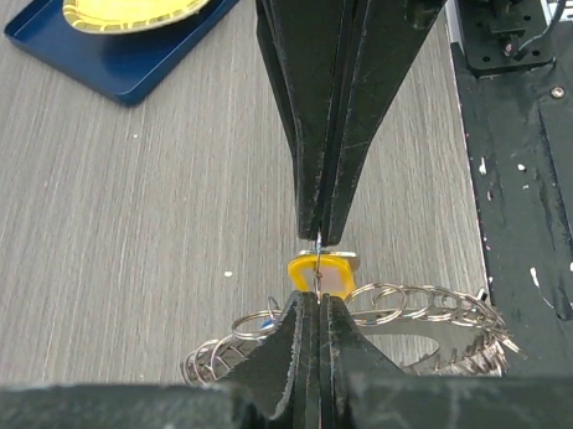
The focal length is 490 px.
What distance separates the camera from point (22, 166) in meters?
0.47

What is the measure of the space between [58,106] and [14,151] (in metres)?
0.06

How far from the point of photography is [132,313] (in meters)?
0.38

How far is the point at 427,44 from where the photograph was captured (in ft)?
1.42

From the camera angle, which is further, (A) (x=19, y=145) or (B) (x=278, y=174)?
(A) (x=19, y=145)

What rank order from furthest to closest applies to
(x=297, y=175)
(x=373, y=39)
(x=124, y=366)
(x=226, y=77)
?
(x=226, y=77)
(x=124, y=366)
(x=297, y=175)
(x=373, y=39)

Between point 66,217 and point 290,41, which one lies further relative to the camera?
point 66,217

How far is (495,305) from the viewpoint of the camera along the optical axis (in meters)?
0.32

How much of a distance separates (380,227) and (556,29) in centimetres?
23.5

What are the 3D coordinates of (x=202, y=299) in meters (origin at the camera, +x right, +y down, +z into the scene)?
(-0.062, 0.064, 0.369)

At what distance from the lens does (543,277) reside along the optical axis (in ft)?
1.03

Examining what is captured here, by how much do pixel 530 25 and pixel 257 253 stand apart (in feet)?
0.98

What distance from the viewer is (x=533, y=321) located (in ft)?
1.00

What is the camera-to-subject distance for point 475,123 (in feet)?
1.26

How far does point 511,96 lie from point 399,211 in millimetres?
137

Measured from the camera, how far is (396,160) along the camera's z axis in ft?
1.26

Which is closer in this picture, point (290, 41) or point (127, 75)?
point (290, 41)

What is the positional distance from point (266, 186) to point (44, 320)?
0.669 feet

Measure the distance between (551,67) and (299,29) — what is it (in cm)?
35.6

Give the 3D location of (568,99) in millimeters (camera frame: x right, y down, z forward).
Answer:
(223, -91, 371)

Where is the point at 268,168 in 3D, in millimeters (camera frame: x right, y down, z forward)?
(-14, -38, 410)

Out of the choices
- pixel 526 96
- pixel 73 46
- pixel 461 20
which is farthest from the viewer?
pixel 73 46

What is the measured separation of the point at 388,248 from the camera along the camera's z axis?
353mm
